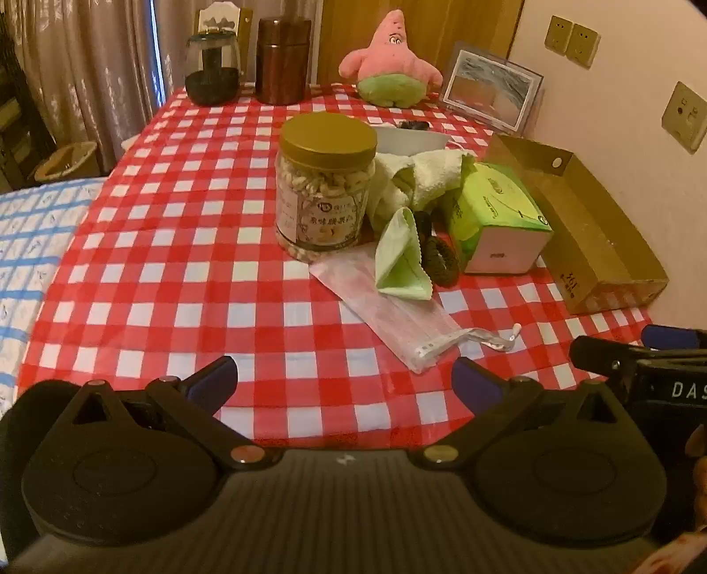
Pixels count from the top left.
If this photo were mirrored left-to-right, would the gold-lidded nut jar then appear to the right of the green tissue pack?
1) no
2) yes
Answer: 2)
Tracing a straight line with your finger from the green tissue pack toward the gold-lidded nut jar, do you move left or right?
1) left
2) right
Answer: 1)
